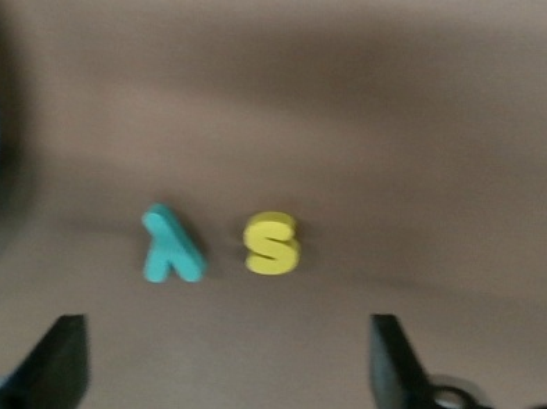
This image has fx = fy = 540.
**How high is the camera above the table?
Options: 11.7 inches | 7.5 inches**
7.5 inches

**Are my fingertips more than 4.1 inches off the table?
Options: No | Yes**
No

